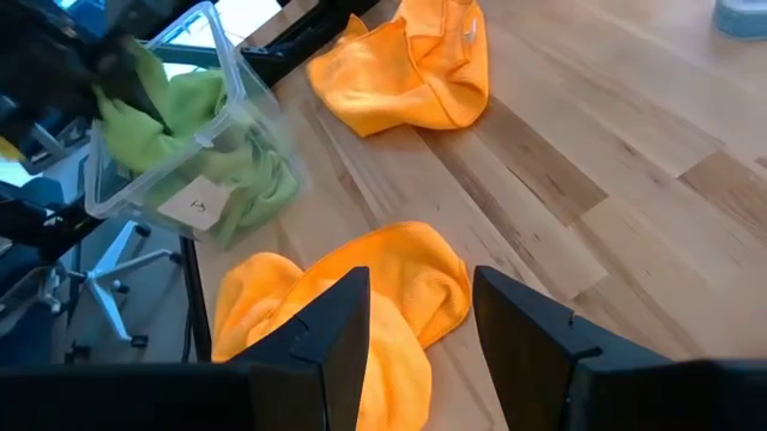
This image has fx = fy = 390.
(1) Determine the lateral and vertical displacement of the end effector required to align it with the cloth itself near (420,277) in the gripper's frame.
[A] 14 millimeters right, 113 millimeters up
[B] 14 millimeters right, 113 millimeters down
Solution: B
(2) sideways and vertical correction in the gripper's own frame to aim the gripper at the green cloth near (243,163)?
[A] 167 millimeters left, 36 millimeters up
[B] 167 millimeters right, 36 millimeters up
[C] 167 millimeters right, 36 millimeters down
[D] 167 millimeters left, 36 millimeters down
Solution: D
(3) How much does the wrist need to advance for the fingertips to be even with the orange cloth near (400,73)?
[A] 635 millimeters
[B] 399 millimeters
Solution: B
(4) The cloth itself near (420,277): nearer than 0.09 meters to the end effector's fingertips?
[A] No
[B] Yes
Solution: A
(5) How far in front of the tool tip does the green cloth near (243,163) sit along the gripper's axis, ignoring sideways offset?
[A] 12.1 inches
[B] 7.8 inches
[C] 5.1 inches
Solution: A
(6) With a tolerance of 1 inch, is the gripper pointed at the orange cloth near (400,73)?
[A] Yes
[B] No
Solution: B
